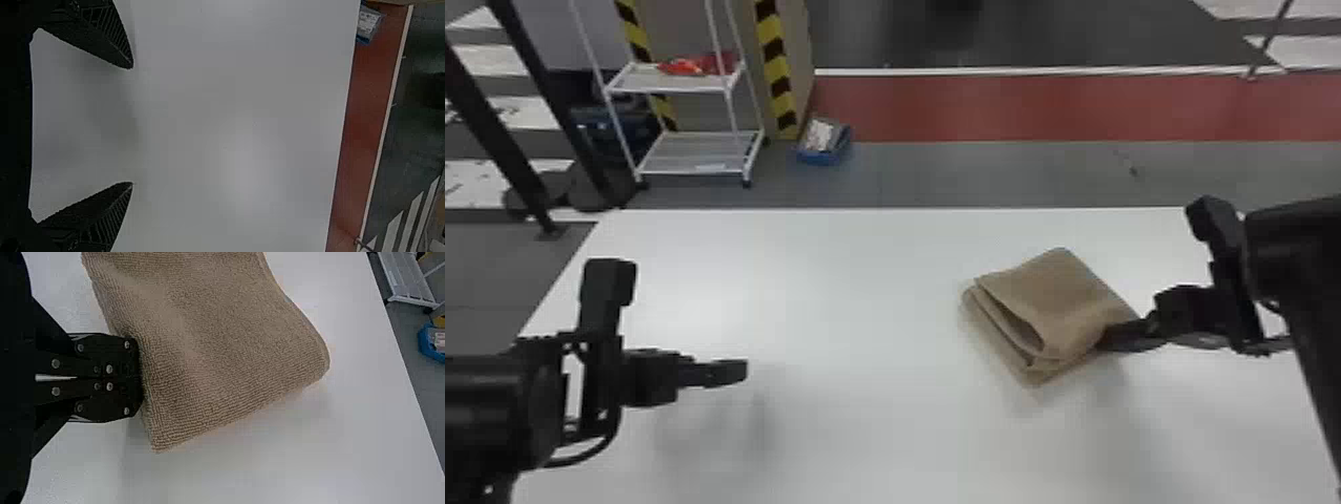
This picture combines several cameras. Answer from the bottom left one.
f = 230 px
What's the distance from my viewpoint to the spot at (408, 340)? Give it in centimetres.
150.4 centimetres

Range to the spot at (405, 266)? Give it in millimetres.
1660 millimetres

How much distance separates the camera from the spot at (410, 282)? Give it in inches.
63.1 inches

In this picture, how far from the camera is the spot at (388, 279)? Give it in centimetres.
163.1 centimetres

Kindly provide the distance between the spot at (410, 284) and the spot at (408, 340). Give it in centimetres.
43.3 centimetres

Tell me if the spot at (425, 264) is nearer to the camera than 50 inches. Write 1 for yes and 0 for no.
0

